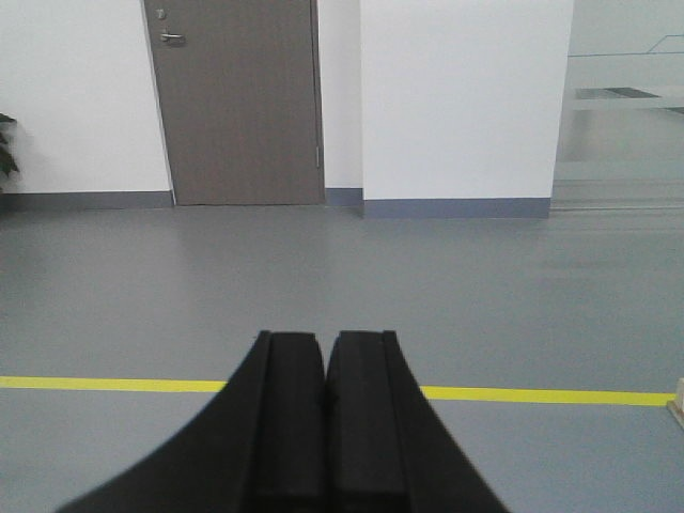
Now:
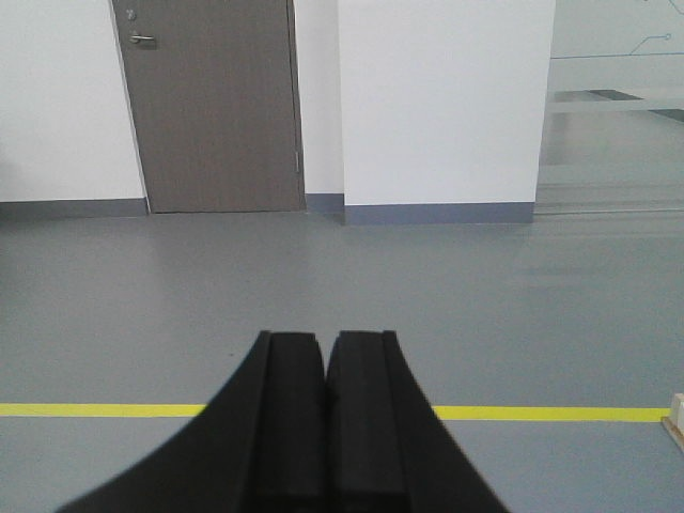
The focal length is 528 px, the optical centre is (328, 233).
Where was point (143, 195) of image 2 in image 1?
[169, 187]
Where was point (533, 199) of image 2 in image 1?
[550, 195]
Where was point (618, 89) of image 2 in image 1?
[635, 87]
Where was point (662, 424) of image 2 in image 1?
[667, 408]
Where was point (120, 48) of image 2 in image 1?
[150, 46]
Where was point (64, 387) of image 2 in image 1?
[97, 363]
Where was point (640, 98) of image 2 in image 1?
[658, 96]
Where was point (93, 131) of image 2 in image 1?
[122, 126]
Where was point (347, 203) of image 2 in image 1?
[366, 197]
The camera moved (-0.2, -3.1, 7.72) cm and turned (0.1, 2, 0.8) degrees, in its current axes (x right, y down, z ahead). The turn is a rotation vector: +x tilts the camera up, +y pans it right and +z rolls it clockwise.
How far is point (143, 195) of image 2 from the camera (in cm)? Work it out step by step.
In image 1: (169, 187)
Lens distortion: small
With the camera's turn undone = (169, 187) rotated by (-0.1, -2, -0.8) degrees = (148, 190)
Shift in x = 148 − 143 = 5 px, too small to triangulate
Depth by eye ≈ 302.0 cm
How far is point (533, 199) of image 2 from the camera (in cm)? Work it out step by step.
In image 1: (550, 195)
Lens distortion: small
With the camera's turn undone = (550, 195) rotated by (-0.1, -2, -0.8) degrees = (528, 194)
Shift in x = 528 − 533 = -5 px, too small to triangulate
Depth by eye ≈ 265.3 cm
